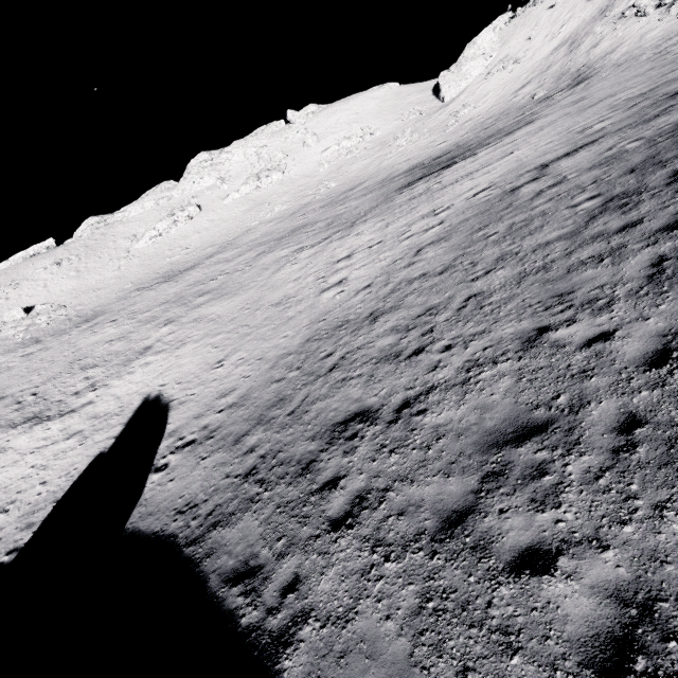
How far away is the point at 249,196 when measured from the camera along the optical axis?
57219 mm

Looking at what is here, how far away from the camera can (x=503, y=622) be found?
3.90 metres

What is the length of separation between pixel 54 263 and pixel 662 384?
224 ft

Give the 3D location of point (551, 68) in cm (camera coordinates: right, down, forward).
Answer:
(2500, -3186, 3991)

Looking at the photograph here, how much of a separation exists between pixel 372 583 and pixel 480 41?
2965 inches

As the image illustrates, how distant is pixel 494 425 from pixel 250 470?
6796 millimetres

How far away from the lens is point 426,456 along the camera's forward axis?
21.5 feet

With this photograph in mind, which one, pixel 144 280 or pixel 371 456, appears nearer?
pixel 371 456

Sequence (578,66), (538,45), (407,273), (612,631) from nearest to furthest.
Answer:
(612,631) < (407,273) < (578,66) < (538,45)

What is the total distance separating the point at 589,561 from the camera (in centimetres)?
388

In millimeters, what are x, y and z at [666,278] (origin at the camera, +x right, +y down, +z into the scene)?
(6200, -1152, 6410)

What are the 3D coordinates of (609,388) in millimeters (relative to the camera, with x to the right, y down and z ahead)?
(4295, 782, 5379)

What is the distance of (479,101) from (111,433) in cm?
5653

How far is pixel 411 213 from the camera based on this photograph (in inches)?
798

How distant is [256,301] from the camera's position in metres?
22.8

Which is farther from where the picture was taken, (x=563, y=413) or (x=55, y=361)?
(x=55, y=361)

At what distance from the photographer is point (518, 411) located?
6.07 metres

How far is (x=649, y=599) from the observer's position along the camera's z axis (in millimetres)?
3375

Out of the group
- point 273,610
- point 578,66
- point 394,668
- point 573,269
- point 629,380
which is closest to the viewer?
point 394,668

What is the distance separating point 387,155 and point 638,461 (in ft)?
175

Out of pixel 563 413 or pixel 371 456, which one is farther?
pixel 371 456

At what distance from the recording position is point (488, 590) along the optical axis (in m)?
4.23

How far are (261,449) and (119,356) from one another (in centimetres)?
2062
